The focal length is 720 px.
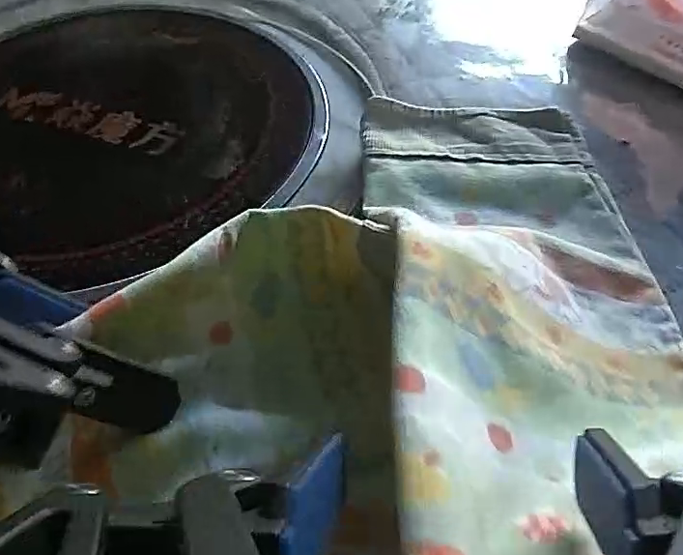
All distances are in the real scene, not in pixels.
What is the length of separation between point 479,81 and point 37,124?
22.8 cm

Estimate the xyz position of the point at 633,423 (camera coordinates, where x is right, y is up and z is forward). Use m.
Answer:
(0.077, -0.039, 0.178)

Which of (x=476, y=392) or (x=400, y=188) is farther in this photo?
(x=400, y=188)

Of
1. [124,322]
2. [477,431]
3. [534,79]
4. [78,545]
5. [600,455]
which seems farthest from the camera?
[534,79]

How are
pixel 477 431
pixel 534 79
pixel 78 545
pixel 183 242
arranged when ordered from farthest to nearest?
pixel 534 79 → pixel 183 242 → pixel 477 431 → pixel 78 545

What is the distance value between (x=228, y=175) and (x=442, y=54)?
0.151 m

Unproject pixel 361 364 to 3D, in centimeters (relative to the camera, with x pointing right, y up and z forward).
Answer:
(0.5, -2.1, 17.2)

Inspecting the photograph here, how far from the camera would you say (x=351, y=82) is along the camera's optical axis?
36.0 centimetres

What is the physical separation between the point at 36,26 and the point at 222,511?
0.394 m

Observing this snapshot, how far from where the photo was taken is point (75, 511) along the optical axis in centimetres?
8.5

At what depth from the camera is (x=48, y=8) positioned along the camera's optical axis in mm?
407

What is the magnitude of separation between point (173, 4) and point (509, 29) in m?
0.207

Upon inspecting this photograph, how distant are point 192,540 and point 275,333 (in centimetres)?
10.0

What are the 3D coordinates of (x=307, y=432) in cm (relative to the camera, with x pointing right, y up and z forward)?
(-0.9, -3.8, 17.7)

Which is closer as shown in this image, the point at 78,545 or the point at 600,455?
the point at 78,545

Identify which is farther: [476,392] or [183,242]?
[183,242]

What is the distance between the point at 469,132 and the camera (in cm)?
33.0

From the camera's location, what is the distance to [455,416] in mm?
155

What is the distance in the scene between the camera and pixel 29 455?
0.125m

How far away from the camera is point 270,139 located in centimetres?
32.5

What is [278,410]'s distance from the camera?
17.9 centimetres

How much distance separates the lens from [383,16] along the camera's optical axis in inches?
16.05

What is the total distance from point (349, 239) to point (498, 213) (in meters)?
0.124
